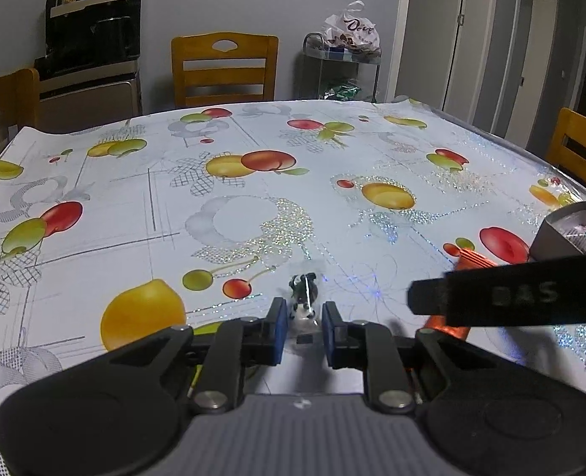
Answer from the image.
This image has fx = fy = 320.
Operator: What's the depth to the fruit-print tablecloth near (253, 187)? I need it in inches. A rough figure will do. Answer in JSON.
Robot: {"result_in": 11}
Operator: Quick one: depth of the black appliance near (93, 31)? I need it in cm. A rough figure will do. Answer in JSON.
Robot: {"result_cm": 77}
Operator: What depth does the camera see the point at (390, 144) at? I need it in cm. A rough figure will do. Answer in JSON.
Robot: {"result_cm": 43}
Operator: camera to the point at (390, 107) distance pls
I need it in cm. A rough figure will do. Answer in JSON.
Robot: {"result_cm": 64}
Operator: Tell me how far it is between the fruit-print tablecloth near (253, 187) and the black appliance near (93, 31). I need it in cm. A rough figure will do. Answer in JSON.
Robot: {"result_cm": 108}
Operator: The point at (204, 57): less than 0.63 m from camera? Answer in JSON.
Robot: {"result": false}
